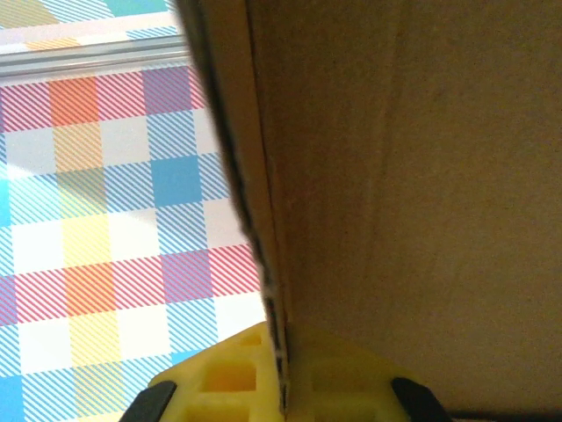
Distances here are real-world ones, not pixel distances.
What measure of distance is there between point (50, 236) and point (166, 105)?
12.50 inches

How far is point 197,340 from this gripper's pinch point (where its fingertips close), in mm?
570

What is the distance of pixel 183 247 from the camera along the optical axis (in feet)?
2.046

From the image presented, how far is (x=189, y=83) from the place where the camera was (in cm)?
65.1

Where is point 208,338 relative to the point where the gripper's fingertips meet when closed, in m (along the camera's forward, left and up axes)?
(0.517, 0.123, -0.189)

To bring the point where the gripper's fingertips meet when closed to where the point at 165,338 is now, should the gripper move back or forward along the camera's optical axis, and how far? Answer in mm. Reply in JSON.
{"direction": "forward", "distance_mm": 516}

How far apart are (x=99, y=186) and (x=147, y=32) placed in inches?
11.40

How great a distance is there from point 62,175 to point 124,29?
0.928 feet

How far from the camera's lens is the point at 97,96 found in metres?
0.644

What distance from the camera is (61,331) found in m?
0.606

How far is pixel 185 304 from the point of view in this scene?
615 mm

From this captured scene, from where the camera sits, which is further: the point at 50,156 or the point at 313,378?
the point at 50,156

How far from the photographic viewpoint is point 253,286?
0.619 meters

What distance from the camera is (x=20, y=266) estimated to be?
61.5cm

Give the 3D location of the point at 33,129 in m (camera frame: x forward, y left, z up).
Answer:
(0.636, 0.453, 0.154)

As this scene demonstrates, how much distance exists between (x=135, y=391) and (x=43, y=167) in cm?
43.8

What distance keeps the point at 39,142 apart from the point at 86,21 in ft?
0.774

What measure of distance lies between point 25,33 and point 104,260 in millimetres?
401

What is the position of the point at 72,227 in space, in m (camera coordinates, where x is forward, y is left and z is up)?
(0.623, 0.372, -0.027)

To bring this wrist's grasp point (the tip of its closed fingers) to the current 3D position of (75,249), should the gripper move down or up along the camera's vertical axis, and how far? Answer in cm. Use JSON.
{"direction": "down", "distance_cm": 3.2}

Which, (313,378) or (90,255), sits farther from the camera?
(90,255)

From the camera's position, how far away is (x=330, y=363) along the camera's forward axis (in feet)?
0.233

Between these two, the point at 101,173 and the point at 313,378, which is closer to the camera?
the point at 313,378

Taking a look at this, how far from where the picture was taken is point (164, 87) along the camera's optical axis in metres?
0.649

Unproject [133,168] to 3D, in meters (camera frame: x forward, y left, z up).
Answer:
(0.634, 0.265, 0.081)
